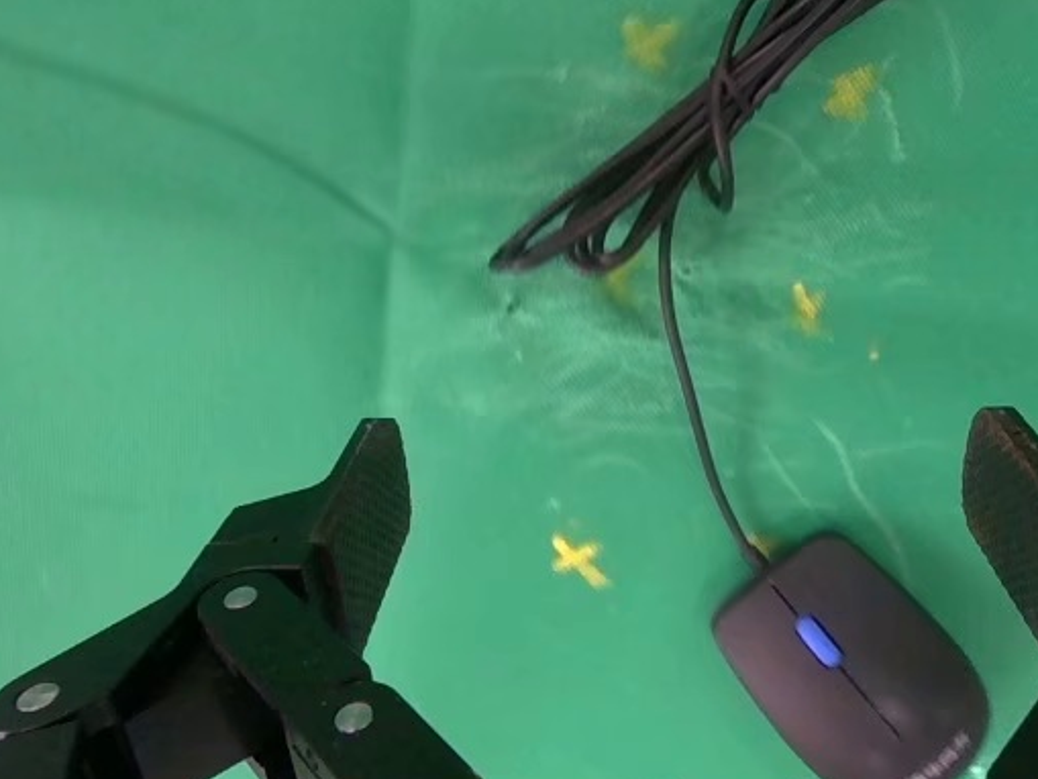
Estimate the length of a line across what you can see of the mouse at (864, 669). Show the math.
True size ~ 6.3 cm
Edge pixels: (783, 740), (928, 614)
Size in the image = sqrt((928 - 783)**2 + (740 - 614)**2) = 192 px
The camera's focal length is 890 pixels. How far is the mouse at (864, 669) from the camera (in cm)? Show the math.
Distance = focal length * true size / size in the image = 890 * 6.3 / 192 = 29.2 cm
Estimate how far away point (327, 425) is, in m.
0.244
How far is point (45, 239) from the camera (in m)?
0.216
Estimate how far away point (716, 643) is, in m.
0.288
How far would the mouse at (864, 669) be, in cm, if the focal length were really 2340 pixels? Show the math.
Distance = focal length * true size / size in the image = 2340 * 6.3 / 192 = 76.8 cm
